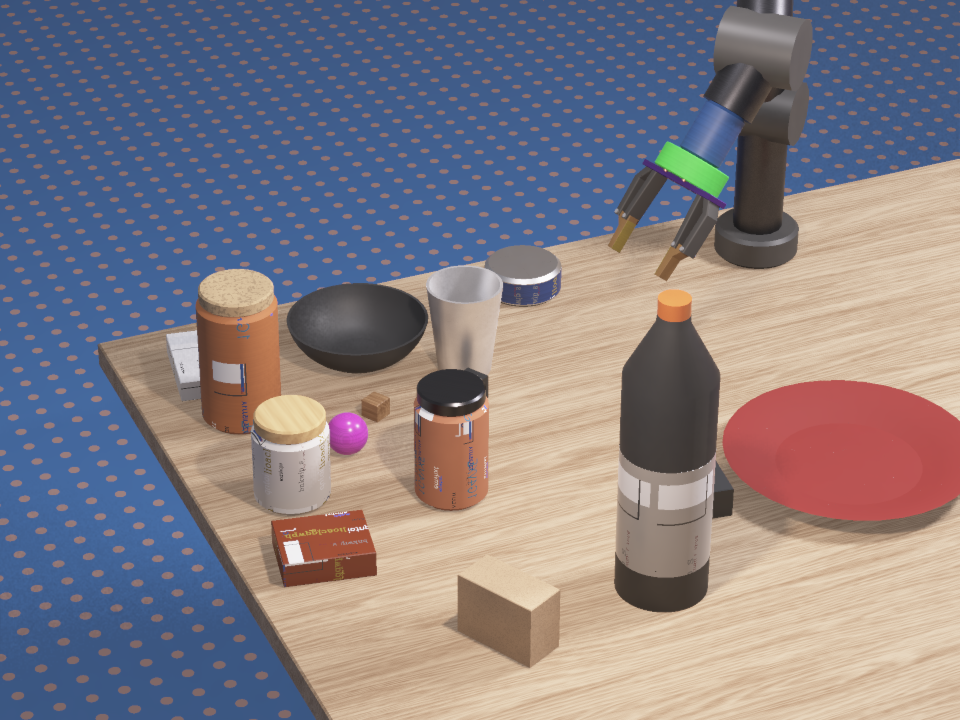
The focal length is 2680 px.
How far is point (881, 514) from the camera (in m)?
2.579
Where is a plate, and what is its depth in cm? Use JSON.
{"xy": [846, 450], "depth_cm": 269.8}
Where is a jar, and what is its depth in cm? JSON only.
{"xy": [291, 455], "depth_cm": 256.0}
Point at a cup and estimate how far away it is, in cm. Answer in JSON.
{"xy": [464, 316], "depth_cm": 276.1}
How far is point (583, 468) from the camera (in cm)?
267.6
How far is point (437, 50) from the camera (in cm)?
512.9
